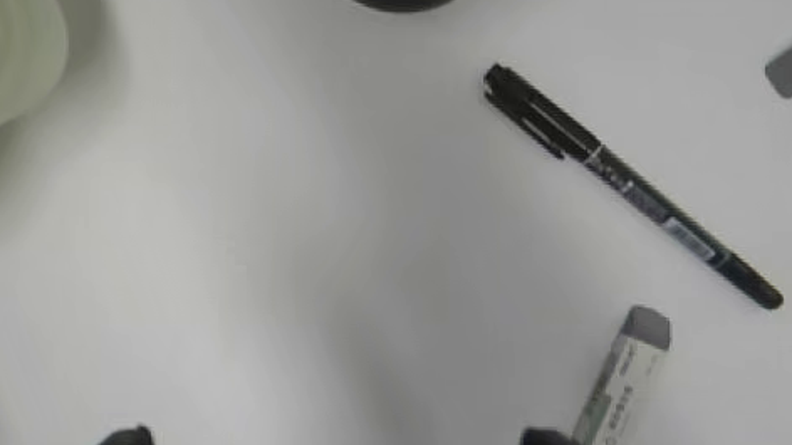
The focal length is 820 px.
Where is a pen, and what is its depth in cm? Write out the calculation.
Location: (507, 91)
Edges: (487, 76), (776, 308)
Span in the image = √((776 - 487)² + (308 - 76)²) = 371 px
Real span ≈ 13.8 cm
Depth = focal length · real span / span in the image = 820 · 13.8 / 371 = 30.5 cm
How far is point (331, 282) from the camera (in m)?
0.314
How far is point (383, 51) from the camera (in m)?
0.309
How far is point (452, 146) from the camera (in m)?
0.311
